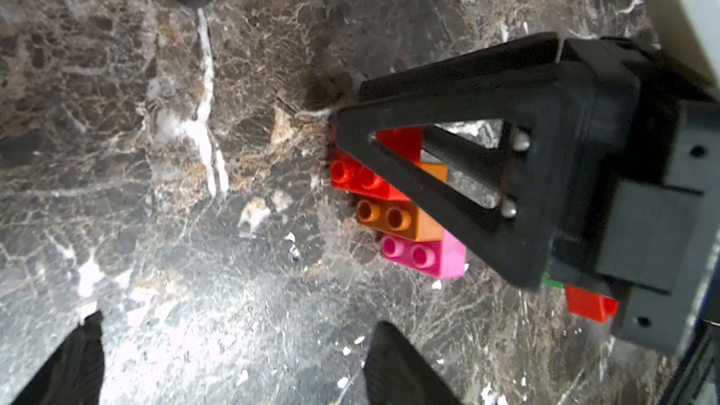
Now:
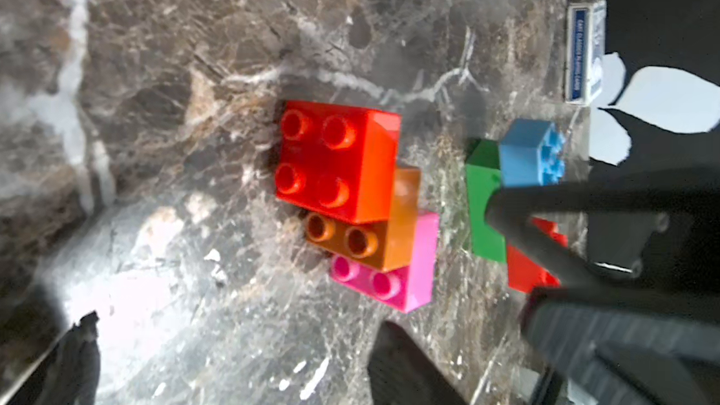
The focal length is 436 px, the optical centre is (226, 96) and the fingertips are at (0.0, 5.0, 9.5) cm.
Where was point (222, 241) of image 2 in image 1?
[296, 228]
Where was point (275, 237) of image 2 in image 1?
[336, 231]
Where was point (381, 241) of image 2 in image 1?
[413, 219]
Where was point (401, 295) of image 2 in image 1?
[436, 265]
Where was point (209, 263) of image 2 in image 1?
[288, 242]
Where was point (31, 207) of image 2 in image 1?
[182, 187]
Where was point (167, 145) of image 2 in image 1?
[259, 156]
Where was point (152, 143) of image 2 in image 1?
[250, 154]
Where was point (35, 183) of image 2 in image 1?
[184, 173]
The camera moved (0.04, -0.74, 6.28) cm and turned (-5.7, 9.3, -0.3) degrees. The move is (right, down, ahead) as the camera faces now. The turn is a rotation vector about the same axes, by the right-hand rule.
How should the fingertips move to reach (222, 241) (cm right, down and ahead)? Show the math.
Same point in image 1: (296, 228)
Lens distortion: small
Without the rotation = (296, 228) rotated by (5.7, -9.3, 0.3) degrees = (223, 181)
Parallax in y = 181 - 241 = -60 px
Pixels from centre = 181 - 96 = 85 px
Depth = (focal length * move down - pixels from centre * move ahead) / parallax = (436 * (-0.74) - 85 * 6.28) / (-60) = (-322.64 - 533.8) / (-60) = -856.44 / (-60) = 14.3 cm
Right of the camera ~ -0.1 cm
Down from the camera ~ 4.5 cm
Offset = (right, down, depth) - fingertips = (-0.1, 4.5, 14.3) - (0.0, 5.0, 9.5) = (-0.1, -0.5, 4.8) cm
Between the fingers? no
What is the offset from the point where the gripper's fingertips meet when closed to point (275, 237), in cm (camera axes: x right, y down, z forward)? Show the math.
Same point in image 1: (336, 231)
Lens distortion: small
Without the rotation = (336, 231) rotated by (5.7, -9.3, 0.3) degrees = (261, 182)
Parallax in y = 182 - 237 = -55 px
Pixels from centre = 182 - 96 = 86 px
Depth = (focal length * move down - pixels from centre * move ahead) / parallax = (436 * (-0.74) - 86 * 6.28) / (-55) = (-322.64 - 540.08) / (-55) = -862.72 / (-55) = 15.7 cm
Right of the camera ~ 1.8 cm
Down from the camera ~ 4.8 cm
Offset = (right, down, depth) - fingertips = (1.8, 4.8, 15.7) - (0.0, 5.0, 9.5) = (1.8, -0.2, 6.2) cm
Between the fingers? no
